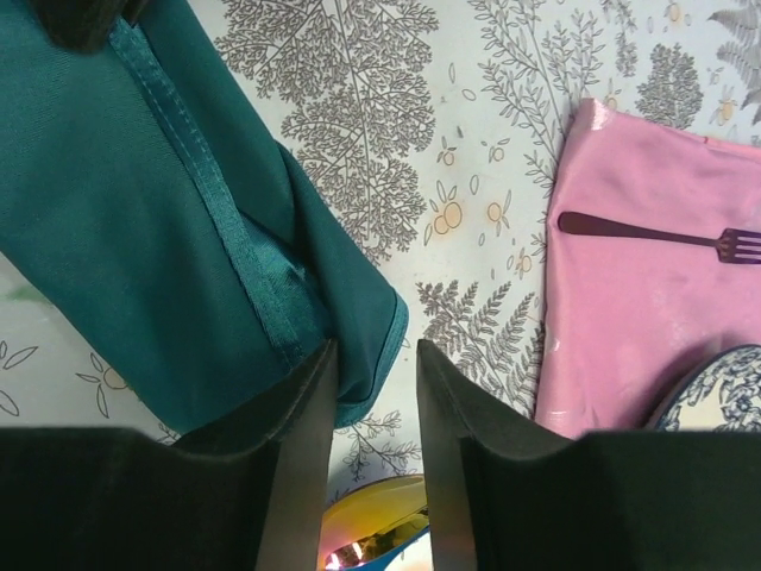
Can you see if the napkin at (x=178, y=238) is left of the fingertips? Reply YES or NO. YES
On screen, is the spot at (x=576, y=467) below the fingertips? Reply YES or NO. YES
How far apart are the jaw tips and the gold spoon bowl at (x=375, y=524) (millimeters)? approx. 85 millimeters
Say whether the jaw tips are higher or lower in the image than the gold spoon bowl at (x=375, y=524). higher
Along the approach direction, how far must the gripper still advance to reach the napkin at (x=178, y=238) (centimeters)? approx. 1.5 centimeters
